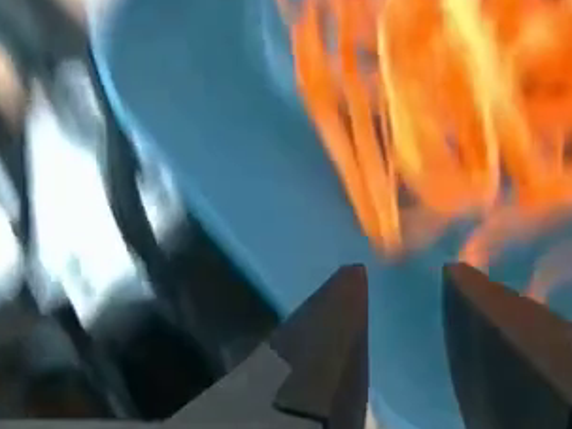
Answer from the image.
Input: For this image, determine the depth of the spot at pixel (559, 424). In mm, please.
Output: About 60 millimeters.
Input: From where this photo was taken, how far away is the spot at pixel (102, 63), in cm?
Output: Roughly 14.4 centimeters from the viewpoint.
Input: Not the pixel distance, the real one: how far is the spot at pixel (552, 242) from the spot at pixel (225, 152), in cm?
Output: Roughly 10.1 centimeters in a straight line.
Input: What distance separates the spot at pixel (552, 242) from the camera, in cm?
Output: About 18.0 centimeters from the camera.
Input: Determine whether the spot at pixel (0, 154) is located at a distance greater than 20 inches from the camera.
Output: no
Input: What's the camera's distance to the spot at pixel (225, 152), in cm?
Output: 17.0 centimeters, roughly.
